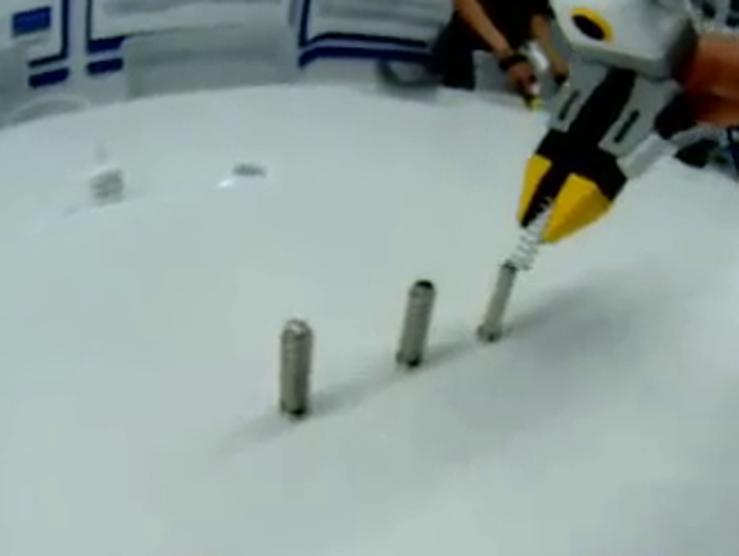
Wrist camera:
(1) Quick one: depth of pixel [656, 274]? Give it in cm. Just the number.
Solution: 46.9
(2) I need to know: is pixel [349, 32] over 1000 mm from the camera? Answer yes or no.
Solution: yes
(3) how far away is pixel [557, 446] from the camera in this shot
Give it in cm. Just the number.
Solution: 24.7
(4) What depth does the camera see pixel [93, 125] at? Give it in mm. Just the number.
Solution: 737
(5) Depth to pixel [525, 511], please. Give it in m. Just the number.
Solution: 0.208
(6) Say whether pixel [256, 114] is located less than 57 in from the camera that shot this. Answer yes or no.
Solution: yes
